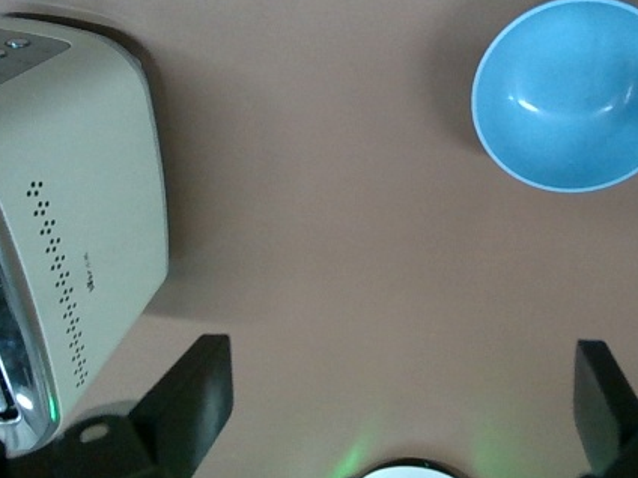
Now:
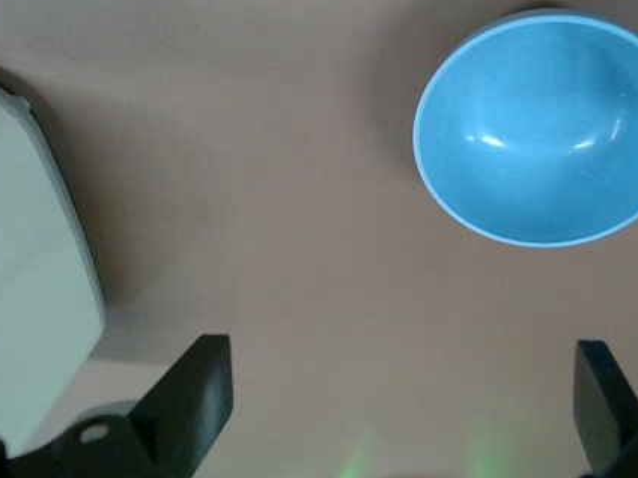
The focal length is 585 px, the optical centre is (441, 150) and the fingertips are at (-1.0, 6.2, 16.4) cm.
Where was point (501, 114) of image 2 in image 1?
[538, 83]
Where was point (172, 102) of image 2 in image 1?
[263, 69]
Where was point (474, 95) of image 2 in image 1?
[519, 64]
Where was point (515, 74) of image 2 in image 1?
[552, 48]
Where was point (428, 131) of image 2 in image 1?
[484, 87]
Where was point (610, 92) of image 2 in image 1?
[624, 67]
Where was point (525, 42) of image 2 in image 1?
[564, 20]
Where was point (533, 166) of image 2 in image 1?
[559, 127]
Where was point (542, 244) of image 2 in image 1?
[561, 189]
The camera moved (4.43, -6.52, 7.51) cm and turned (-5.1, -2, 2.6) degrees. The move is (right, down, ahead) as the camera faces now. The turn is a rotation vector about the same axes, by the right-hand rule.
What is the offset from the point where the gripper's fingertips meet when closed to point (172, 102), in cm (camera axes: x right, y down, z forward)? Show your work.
In image 1: (263, 69)
Lens distortion: small
Without the rotation = (263, 69) rotated by (5.1, 2, -2.6) degrees = (278, 24)
Parallax in x = 278 - 172 = 106 px
Pixels from centre = 278 - 441 = -163 px
Depth = (focal length * move right - pixels from centre * move ahead) / parallax = (585 * 4.43 - (-163) * 7.51) / 106 = (2591.55 - (-1224.13)) / 106 = 3815.68 / 106 = 36.0 cm
Right of the camera = (x - centre x) * depth / focal length = (172 - 441) * 36.0 / 585 = -16.6 cm
Down from the camera = (y - centre y) * depth / focal length = (102 - 150) * 36.0 / 585 = -3.0 cm
Offset = (right, down, depth) - fingertips = (-16.6, -3.0, 36.0) - (-1.0, 6.2, 16.4) = (-15.6, -9.2, 19.6) cm
Between the fingers? no
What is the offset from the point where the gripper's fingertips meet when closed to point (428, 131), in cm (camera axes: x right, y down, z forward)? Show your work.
In image 1: (484, 87)
Lens distortion: small
Without the rotation = (484, 87) rotated by (5.1, 2, -2.6) degrees = (501, 31)
Parallax in y = 31 - 131 = -100 px
Pixels from centre = 31 - 150 = -119 px
Depth = (focal length * move down - pixels from centre * move ahead) / parallax = (585 * (-6.52) - (-119) * 7.51) / (-100) = (-3814.2 - (-893.69)) / (-100) = -2920.51 / (-100) = 29.2 cm
Right of the camera = (x - centre x) * depth / focal length = (428 - 441) * 29.2 / 585 = -0.6 cm
Down from the camera = (y - centre y) * depth / focal length = (131 - 150) * 29.2 / 585 = -0.9 cm
Offset = (right, down, depth) - fingertips = (-0.6, -0.9, 29.2) - (-1.0, 6.2, 16.4) = (0.4, -7.1, 12.8) cm
Between the fingers? no
